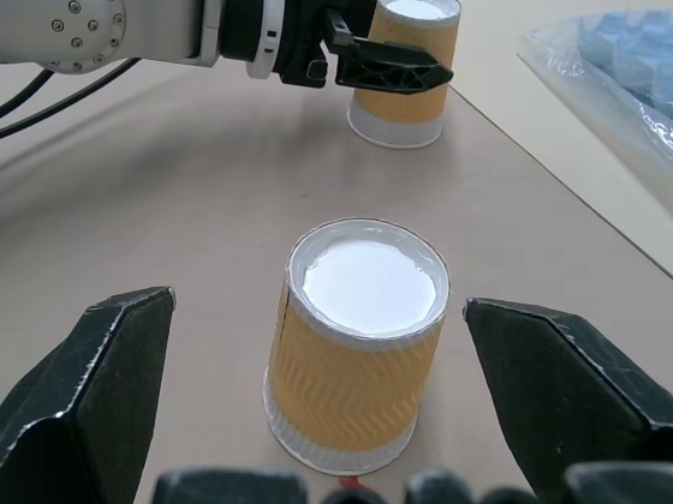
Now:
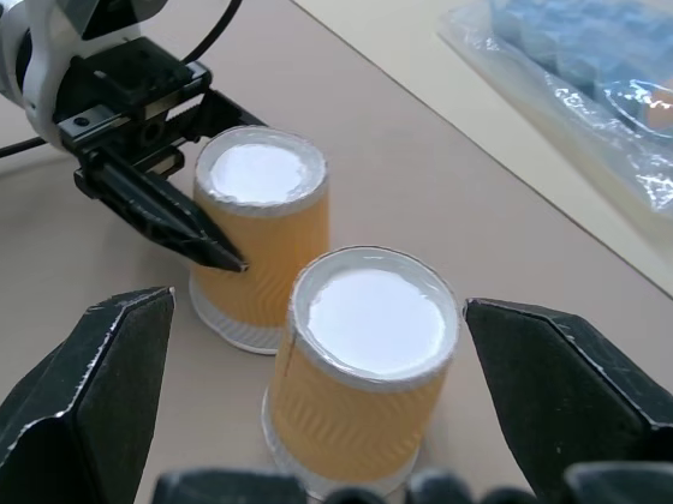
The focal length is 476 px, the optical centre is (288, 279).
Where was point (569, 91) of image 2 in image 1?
[662, 124]
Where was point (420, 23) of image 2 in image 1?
[499, 42]
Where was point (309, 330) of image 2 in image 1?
moved
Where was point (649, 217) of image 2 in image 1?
out of view
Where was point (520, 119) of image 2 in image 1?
[606, 151]
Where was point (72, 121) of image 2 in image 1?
moved
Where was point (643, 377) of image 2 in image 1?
on the gripper
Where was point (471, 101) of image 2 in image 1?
[551, 128]
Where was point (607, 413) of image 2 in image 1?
on the gripper
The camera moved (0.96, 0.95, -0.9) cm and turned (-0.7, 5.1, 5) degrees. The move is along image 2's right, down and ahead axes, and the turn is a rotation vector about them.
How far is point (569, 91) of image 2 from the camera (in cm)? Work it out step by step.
In image 1: (662, 124)
Lens distortion: too large to triangulate
Depth ≈ 36.6 cm
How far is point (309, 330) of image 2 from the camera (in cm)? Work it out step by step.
In image 1: it moved, so can't triangulate
Depth ≈ 15.0 cm
